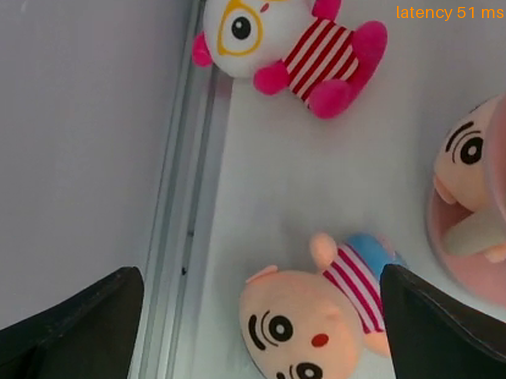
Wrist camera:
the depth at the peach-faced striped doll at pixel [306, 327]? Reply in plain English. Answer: Around 396 millimetres.
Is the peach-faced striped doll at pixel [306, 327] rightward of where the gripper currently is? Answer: Yes
